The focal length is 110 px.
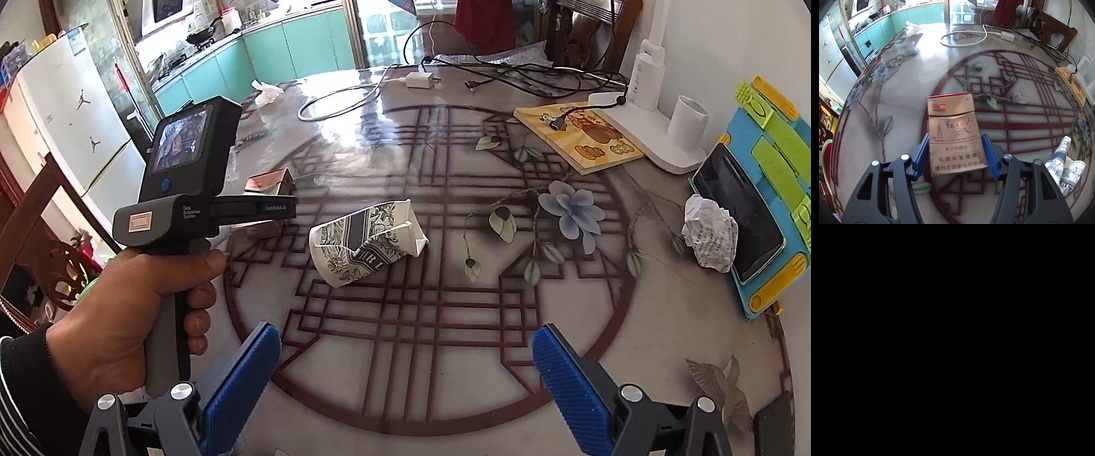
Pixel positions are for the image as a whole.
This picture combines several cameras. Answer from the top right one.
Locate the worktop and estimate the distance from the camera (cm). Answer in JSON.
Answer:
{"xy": [905, 104], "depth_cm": 15.0}

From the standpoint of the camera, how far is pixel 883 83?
0.172 meters

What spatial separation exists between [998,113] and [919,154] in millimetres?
112

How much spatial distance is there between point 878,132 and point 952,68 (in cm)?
16.5

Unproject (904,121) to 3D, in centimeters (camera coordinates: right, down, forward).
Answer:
(-7.3, 1.4, 13.7)

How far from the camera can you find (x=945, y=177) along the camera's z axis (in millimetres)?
105

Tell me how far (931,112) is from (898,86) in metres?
0.100

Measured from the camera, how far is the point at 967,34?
0.268 metres

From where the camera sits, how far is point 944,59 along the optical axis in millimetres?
200

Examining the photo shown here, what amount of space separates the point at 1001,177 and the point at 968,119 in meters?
0.070

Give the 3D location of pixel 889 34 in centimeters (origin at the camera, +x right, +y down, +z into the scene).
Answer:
(-147.5, -165.5, 152.5)

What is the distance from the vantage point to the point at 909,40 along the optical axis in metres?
0.258

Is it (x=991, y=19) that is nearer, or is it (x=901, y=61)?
(x=901, y=61)

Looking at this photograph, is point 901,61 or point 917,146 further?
point 901,61

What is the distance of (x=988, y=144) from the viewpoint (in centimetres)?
9.6

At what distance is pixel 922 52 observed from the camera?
21.7cm

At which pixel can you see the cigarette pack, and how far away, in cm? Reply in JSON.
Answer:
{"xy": [956, 133], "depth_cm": 11.0}

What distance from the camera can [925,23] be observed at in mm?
1644

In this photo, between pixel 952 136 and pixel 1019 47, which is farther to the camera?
pixel 1019 47
